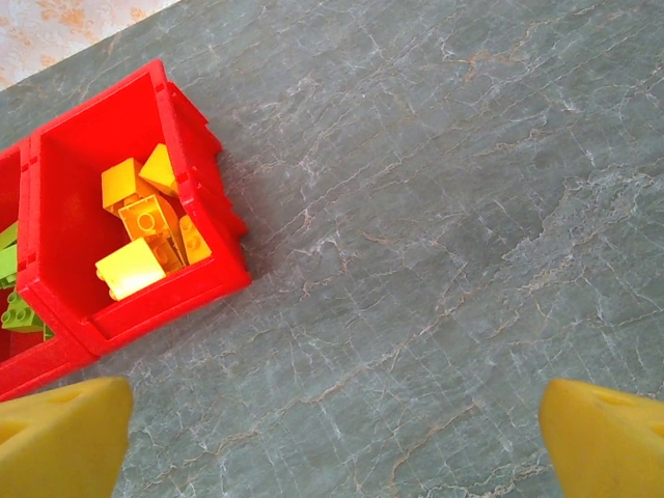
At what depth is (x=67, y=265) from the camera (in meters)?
0.283

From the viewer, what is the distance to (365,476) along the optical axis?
223mm

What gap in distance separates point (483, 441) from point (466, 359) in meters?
0.043

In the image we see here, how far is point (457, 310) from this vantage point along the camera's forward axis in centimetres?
24.2

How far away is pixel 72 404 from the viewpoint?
0.075 meters

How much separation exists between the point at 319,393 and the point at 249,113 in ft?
0.809

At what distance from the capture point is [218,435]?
0.257 metres

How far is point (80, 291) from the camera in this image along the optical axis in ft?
0.922

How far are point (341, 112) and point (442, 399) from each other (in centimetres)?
22.6

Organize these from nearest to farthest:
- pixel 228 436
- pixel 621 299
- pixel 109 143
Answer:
pixel 621 299 < pixel 228 436 < pixel 109 143

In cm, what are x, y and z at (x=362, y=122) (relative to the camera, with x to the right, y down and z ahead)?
(2.1, -9.6, 31.8)

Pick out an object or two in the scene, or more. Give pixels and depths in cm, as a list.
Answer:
- tabletop [467, 208]: 26.4 cm

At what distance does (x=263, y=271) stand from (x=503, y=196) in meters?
0.172

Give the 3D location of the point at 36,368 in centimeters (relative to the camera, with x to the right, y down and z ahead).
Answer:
(-20.4, 8.4, 27.4)

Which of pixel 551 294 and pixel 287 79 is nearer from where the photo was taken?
pixel 551 294

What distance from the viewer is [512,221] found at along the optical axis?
25.2cm

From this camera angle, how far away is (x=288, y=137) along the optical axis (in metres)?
0.336

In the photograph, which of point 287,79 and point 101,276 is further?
point 287,79
